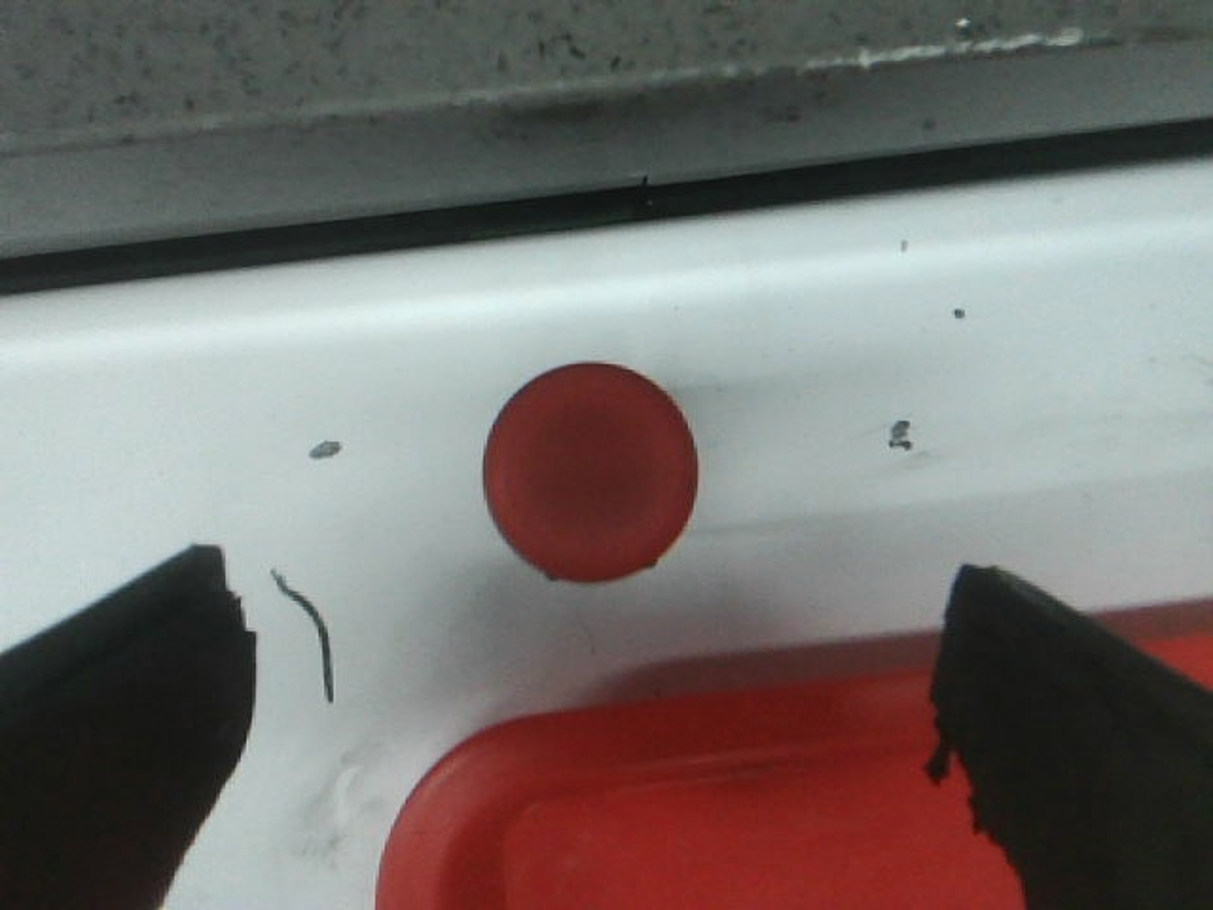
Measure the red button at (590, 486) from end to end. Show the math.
Physical size ≈ 3.8 cm
Edges: (590, 364), (590, 581)
Size in pixels = 581 − 364 = 217 px
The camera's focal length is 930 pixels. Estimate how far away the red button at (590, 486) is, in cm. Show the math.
Depth = focal length × physical size ÷ size in pixels = 930 × 3.8 ÷ 217 = 16.3 cm
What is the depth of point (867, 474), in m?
0.23
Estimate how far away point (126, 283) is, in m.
0.25
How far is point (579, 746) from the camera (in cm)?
20.0
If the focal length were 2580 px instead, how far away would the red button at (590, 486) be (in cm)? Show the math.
Depth = focal length × physical size ÷ size in pixels = 2580 × 3.8 ÷ 217 = 45.2 cm
